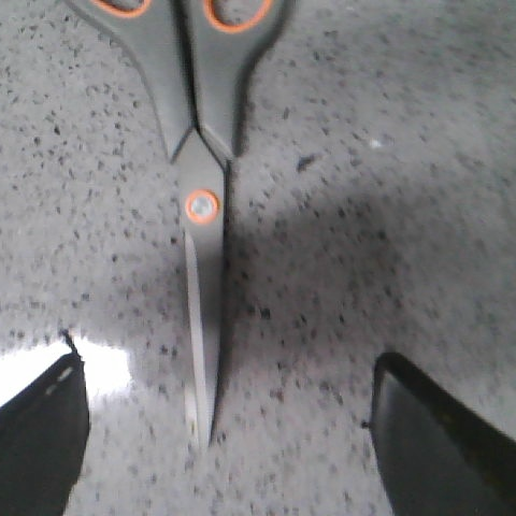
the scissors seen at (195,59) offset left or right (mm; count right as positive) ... -13
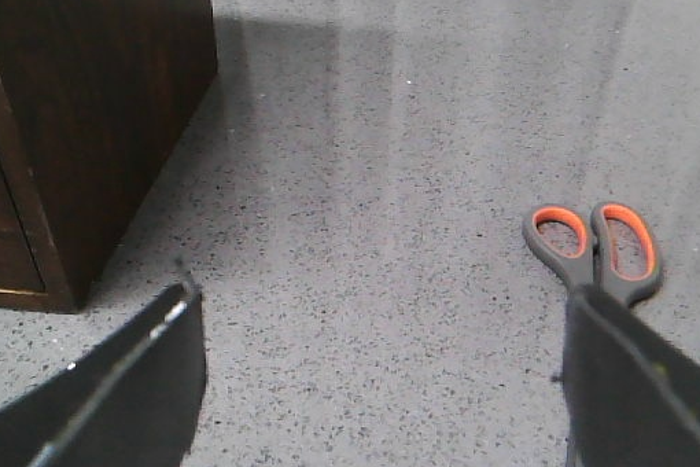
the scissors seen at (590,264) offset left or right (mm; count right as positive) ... 114
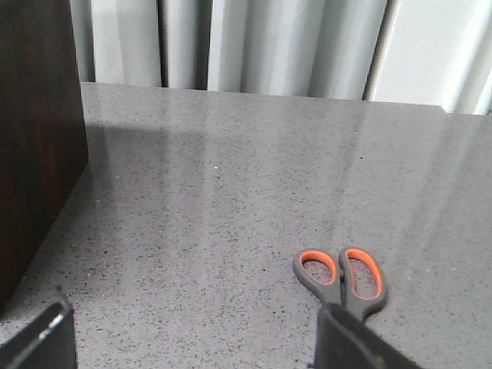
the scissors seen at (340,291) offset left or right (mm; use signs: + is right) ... 120
